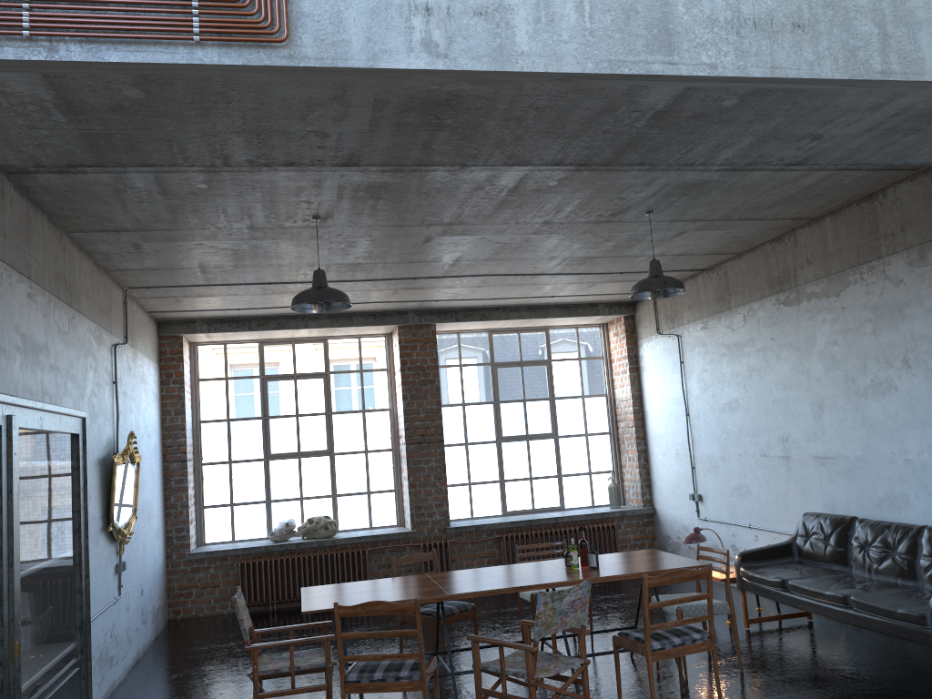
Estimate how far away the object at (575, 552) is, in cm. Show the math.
Opposite edges: (571, 538), (577, 570)
True span ≈ 25.9 cm
Span in pixels = √((577 − 571)² + (570 − 538)²) = 33 px
Focal length ≈ 810 px
Depth = focal length × true span / span in pixels = 810 × 25.9 / 33 = 635.7 cm
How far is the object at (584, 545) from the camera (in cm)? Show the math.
Opposite edges: (582, 528), (584, 568)
True span ≈ 32.1 cm
Span in pixels = √((584 − 582)² + (568 − 528)²) = 40 px
Depth = focal length × true span / span in pixels = 810 × 32.1 / 40 = 650.0 cm
